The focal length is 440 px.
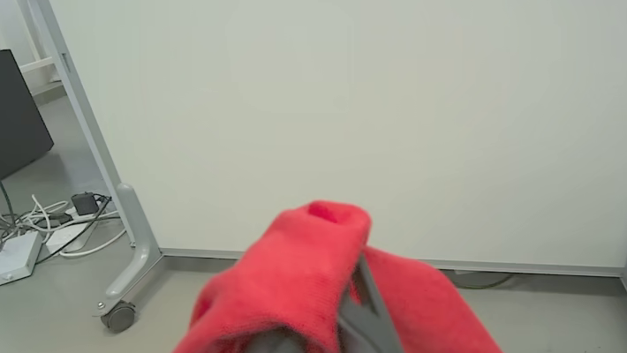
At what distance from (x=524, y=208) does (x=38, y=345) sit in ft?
3.17

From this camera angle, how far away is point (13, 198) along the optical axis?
1.64 meters

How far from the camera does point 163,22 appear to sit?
2.372 ft

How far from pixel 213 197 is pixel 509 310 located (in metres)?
0.59

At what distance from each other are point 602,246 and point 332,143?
0.47m

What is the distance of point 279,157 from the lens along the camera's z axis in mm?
772

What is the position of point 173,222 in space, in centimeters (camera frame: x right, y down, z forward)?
(-29.9, 10.0, 92.5)

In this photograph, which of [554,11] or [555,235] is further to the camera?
[555,235]

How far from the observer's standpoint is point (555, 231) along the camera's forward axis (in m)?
0.69

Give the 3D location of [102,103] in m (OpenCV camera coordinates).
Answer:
(-0.392, -0.133, 0.832)

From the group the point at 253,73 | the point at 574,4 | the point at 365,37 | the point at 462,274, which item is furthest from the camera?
the point at 462,274

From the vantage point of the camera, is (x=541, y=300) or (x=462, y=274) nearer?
(x=541, y=300)

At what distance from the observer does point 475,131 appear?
2.140 feet

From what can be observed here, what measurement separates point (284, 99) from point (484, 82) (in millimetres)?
305

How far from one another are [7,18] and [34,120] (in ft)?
2.16

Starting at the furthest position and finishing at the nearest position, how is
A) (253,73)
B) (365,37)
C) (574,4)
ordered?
(253,73) → (365,37) → (574,4)

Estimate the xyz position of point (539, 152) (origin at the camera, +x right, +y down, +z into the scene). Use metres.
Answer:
(0.336, -0.036, 0.637)

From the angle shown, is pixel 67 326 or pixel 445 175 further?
pixel 67 326

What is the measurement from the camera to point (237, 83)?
0.73m

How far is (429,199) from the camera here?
0.72 metres

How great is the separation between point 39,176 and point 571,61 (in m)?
1.94

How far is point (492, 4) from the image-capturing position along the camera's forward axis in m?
0.57

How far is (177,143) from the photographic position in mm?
823
